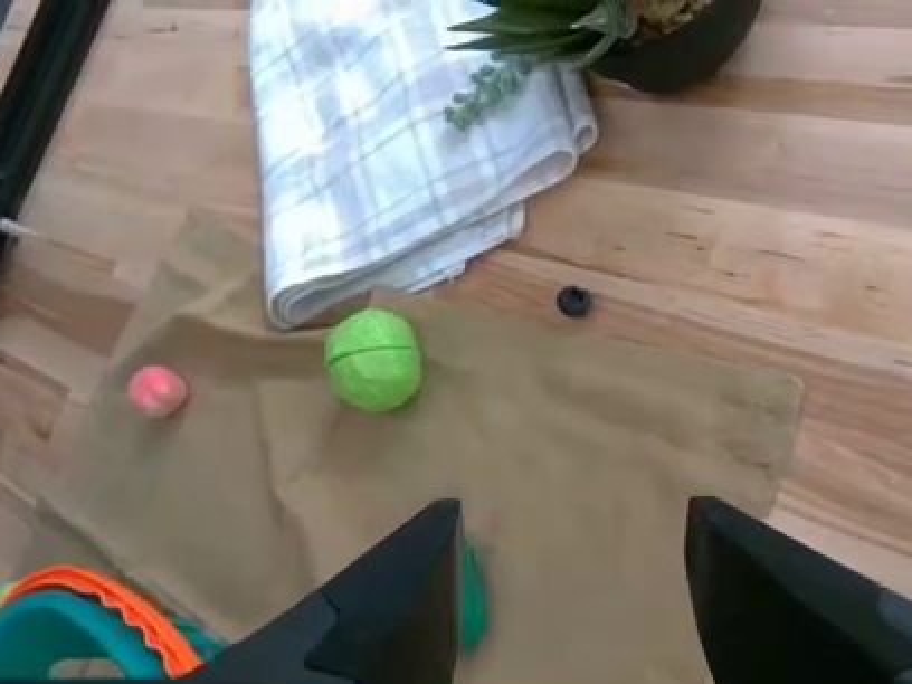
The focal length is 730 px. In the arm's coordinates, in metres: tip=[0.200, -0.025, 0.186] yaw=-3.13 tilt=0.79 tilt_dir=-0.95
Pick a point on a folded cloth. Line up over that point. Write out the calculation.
Folded cloth: at (390, 137)
Spot straight below the gripper: (804, 569)
Offset right in the picture ≈ -0.190 m
Offset up in the picture ≈ 0.236 m
Picture right, in the arm's axes = (cos(yaw), sin(yaw)) = (cos(-3.13), sin(-3.13)) = (-1.000, -0.012)
Picture up, in the arm's axes = (-sin(yaw), cos(yaw)) = (0.012, -1.000)
Move = offset right × picture right + offset up × picture up = -0.190 × (-1.000, -0.012) + 0.236 × (0.012, -1.000) = (0.193, -0.234) m
Goal = tip + move = (0.200, -0.025) + (0.193, -0.234) = (0.393, -0.259) m
Distance to move = √(0.193² + (-0.234)²) = 0.303 m
Lined up to begin with (within 0.02 m)? 0.303 ≥ 0.02, so no
